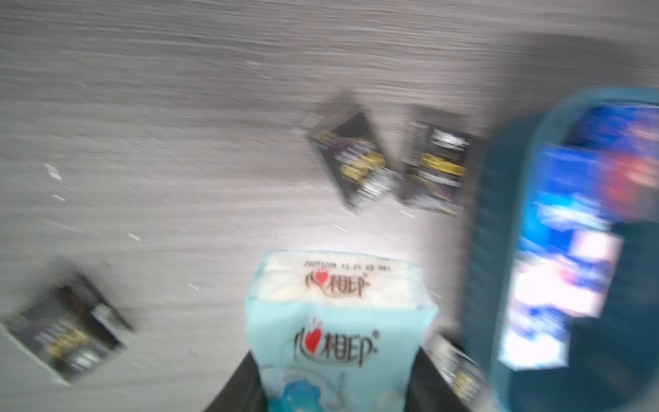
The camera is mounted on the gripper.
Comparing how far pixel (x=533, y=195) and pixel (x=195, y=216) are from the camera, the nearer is pixel (x=533, y=195).
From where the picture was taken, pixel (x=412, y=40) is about nineteen centimetres away.
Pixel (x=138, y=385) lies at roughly twenty-two centimetres from the camera.
